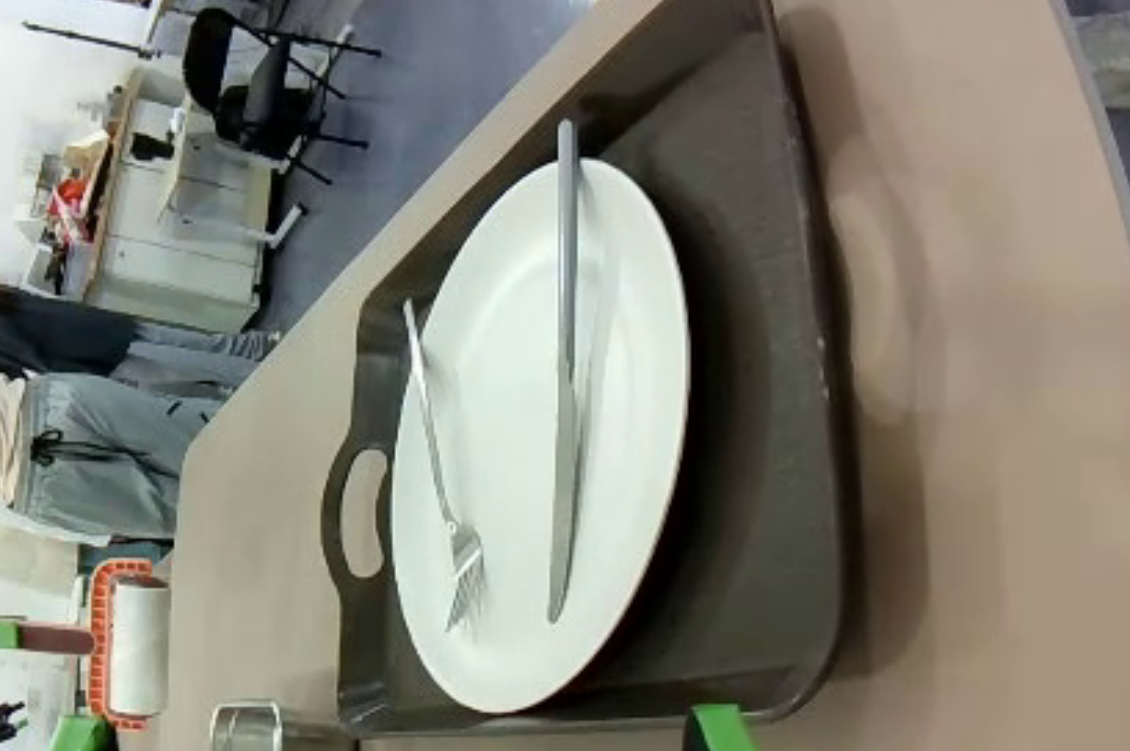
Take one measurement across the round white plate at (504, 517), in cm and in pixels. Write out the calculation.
Actual size ≈ 26.0 cm
Edges: (516, 710), (569, 127)
Apparent size = √((569 - 516)² + (710 - 127)²) = 585 px
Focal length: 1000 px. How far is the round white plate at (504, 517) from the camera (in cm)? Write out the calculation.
Distance from the camera = focal length × actual size / apparent size = 1000 × 26.0 / 585 = 44.4 cm
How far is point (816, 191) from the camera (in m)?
0.315
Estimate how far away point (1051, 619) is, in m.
0.226
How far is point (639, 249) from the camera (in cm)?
39.2
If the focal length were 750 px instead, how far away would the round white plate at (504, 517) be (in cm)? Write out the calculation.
Distance from the camera = focal length × actual size / apparent size = 750 × 26.0 / 585 = 33.3 cm
